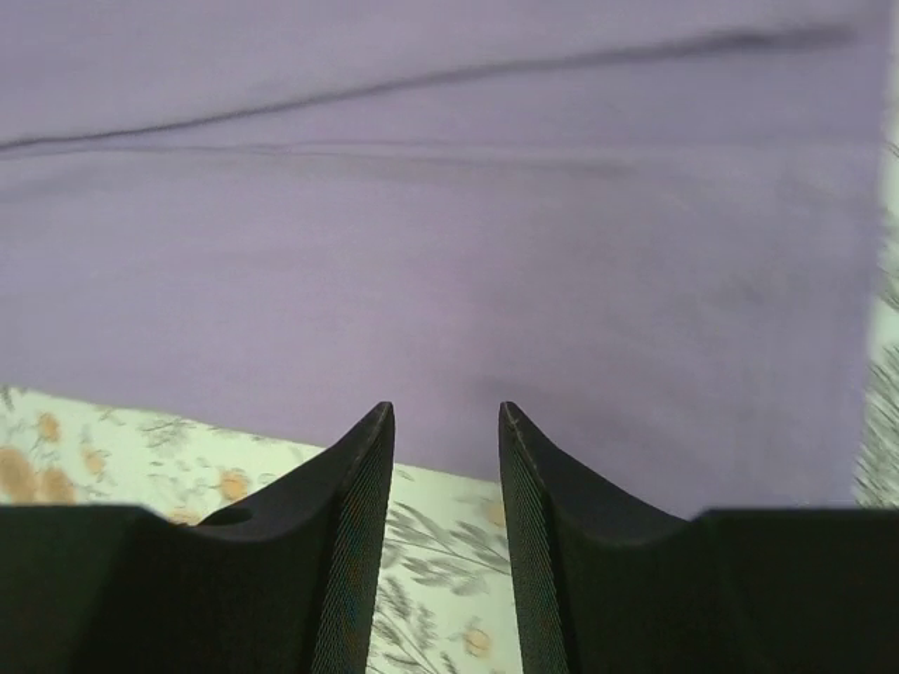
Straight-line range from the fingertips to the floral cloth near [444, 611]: 12.6 centimeters.
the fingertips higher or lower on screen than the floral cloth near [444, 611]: Higher.
